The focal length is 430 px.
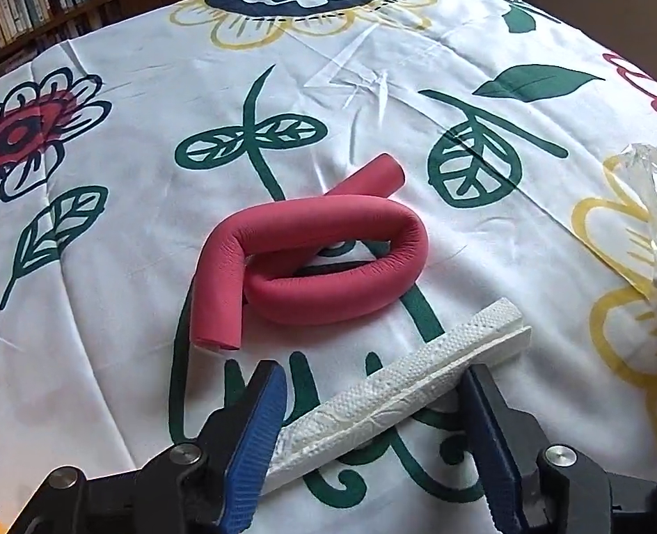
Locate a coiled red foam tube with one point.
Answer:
(321, 262)

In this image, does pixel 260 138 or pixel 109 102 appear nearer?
pixel 260 138

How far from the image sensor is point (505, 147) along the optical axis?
0.181 metres

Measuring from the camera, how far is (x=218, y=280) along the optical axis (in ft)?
0.388

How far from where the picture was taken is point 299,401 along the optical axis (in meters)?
0.122

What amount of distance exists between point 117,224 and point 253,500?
5.02 inches

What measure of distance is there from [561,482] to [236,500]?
0.202ft

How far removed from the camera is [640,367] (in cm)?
11.7

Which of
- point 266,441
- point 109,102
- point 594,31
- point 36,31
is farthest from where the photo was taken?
point 36,31

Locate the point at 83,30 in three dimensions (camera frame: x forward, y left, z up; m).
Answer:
(1.066, 0.814, 0.747)

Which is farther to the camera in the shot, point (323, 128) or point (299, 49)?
point (299, 49)

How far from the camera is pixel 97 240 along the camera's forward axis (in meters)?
0.158

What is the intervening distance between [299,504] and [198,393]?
0.148 feet

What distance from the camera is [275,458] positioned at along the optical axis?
0.103 m

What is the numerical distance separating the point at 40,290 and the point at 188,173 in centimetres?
8.2

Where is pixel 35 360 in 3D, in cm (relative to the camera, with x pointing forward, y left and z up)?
(12.9, 11.0, -3.5)

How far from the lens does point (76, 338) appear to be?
0.440 ft

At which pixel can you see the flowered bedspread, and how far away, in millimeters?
[127, 221], 164 millimeters

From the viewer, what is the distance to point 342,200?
132mm

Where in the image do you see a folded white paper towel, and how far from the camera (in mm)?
(412, 388), 110 mm
